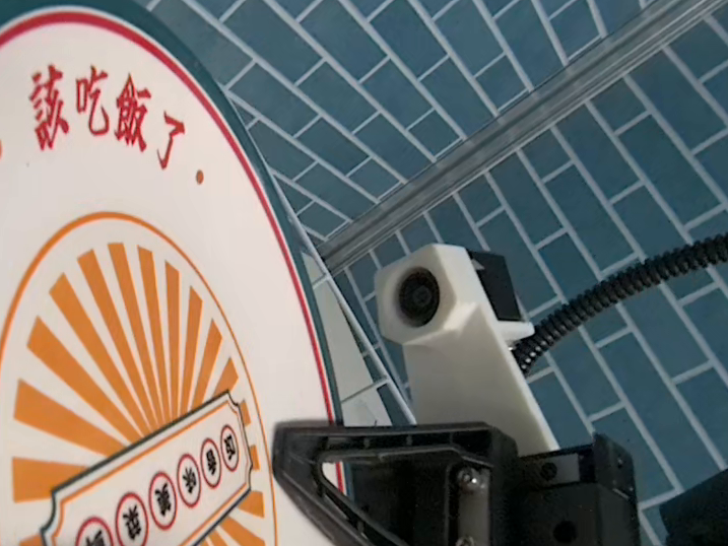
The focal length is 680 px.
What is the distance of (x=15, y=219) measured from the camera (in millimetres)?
104

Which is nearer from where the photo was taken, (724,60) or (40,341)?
(40,341)

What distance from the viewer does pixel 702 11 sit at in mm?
898

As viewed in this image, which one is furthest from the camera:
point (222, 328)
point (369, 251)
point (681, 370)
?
point (369, 251)

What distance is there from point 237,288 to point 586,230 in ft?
2.45

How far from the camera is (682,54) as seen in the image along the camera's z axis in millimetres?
904

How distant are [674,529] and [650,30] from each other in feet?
2.40

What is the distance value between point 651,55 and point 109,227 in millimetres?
874

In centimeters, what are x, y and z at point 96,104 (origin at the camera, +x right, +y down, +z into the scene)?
(-5.7, -3.4, 13.9)

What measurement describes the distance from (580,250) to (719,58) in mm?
221

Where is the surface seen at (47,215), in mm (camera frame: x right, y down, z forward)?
(-57, -10, 115)

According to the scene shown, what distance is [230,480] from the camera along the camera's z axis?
168mm

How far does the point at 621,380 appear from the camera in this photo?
84.5 centimetres

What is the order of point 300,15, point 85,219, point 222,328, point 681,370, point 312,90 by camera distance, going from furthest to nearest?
point 681,370 > point 312,90 > point 300,15 > point 222,328 > point 85,219

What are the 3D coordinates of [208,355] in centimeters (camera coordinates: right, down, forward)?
(-4.0, 2.0, 17.2)

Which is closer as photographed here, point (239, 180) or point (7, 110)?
point (7, 110)

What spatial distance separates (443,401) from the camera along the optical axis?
0.839 feet

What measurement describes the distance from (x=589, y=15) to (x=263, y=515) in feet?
2.57

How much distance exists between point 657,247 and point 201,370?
773 mm

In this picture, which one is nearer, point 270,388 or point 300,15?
point 270,388

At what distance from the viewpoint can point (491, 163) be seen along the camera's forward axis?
94.5 centimetres

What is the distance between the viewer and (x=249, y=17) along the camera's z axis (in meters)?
0.61

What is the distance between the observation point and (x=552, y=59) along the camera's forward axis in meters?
0.89
